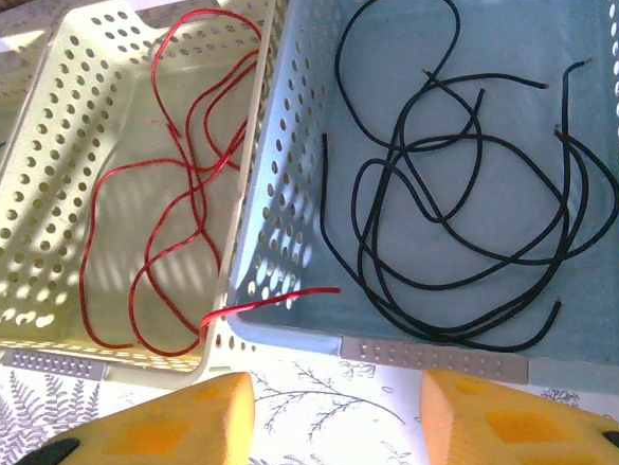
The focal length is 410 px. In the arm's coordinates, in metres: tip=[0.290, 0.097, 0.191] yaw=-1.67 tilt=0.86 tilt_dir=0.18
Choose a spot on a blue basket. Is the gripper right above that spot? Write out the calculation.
Blue basket: pixel (445, 357)
Where the gripper would land: (425, 393)
Gap right in the picture ≈ 0.019 m
Gap up in the picture ≈ 0.014 m
Picture right, in the arm's axes = (cos(yaw), sin(yaw)) = (cos(-1.67), sin(-1.67)) = (-0.099, -0.995)
Picture up, in the arm's axes = (-sin(yaw), cos(yaw)) = (0.995, -0.099)
Move = gap right × picture right + gap up × picture up = 0.019 × (-0.099, -0.995) + 0.014 × (0.995, -0.099) = (0.012, -0.020) m
Goal = tip + move = (0.290, 0.097) + (0.012, -0.020) = (0.302, 0.077) m
Length of the move = √(0.012² + (-0.020)²) = 0.023 m
Lined up (within 0.02 m)? 0.023 ≥ 0.02, so no
